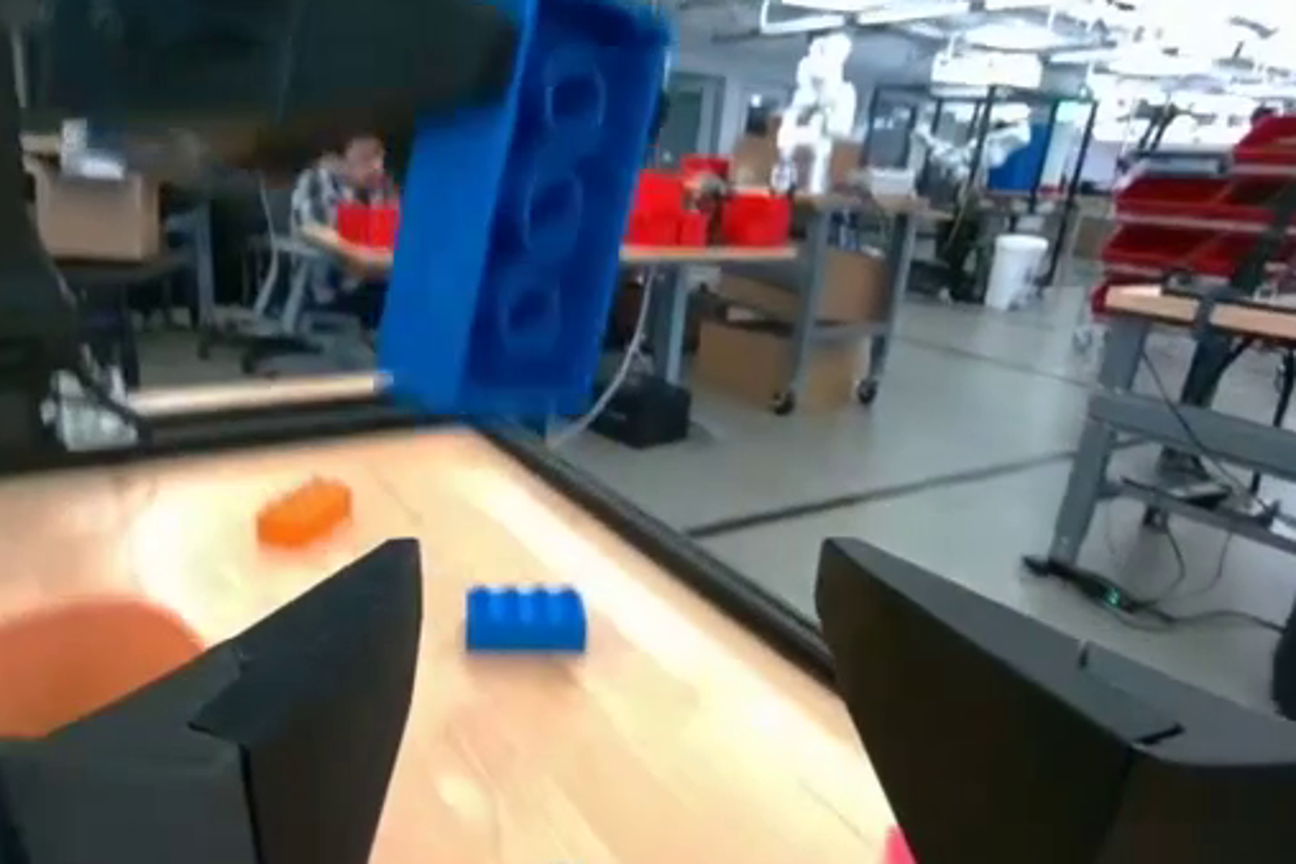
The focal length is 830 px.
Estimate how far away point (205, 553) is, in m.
0.509
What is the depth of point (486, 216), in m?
0.112
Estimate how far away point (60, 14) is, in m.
0.124
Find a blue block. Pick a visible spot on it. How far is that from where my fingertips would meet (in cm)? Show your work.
Where the fingertips would meet: pixel (619, 568), depth ≈ 10.9 cm
Blue block: pixel (522, 167), depth ≈ 11.5 cm
Forward = object depth - fingertip depth = 11.5 - 10.9 = 0.6 cm
Right of the fingertips ≈ -1.3 cm
Down from the fingertips ≈ -5.5 cm
Distance = sqrt(forward^2 + right^2 + down^2) = sqrt(0.6^2 + (-1.3)^2 + (-5.5)^2) = 5.7 cm
